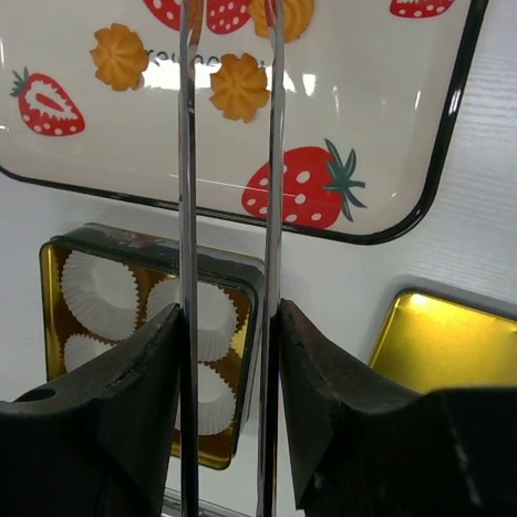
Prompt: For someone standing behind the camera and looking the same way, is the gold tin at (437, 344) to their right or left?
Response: right

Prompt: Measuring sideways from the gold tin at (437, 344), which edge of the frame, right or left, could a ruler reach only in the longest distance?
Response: left

